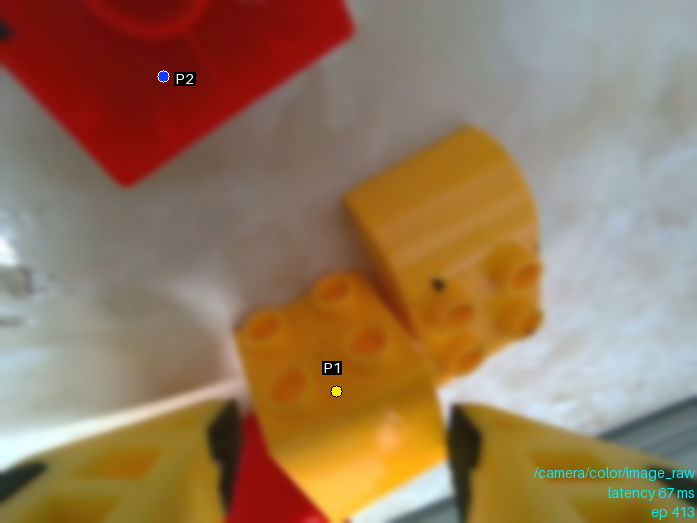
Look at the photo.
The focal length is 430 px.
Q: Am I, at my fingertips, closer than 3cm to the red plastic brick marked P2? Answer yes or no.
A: no
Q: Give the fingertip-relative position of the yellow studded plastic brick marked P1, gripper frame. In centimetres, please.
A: left: 0.2, up: 1.7, back: 1.0
